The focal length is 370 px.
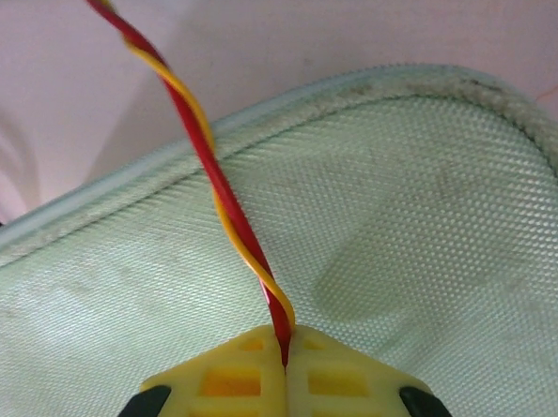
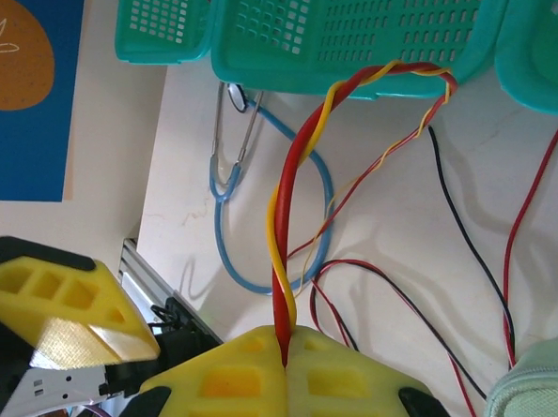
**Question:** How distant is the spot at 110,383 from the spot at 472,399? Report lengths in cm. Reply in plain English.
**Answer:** 38.6 centimetres

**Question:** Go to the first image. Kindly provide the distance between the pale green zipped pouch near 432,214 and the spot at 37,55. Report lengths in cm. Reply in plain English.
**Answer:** Roughly 18.4 centimetres in a straight line.

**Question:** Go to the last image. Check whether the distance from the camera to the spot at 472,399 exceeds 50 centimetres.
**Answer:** No.

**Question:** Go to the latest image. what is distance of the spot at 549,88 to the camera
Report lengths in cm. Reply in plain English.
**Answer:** 17.0 centimetres from the camera.

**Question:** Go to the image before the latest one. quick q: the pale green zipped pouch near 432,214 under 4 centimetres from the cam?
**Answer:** No.

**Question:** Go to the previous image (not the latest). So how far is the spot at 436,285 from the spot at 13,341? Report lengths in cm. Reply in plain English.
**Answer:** Around 12.2 centimetres, point to point.

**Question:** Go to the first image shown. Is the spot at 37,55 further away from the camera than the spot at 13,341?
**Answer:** Yes.

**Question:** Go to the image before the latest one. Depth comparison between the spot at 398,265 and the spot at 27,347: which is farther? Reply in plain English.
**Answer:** That's the spot at 27,347.

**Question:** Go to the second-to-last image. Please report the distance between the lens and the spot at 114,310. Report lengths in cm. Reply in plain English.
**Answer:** Roughly 10.3 centimetres.

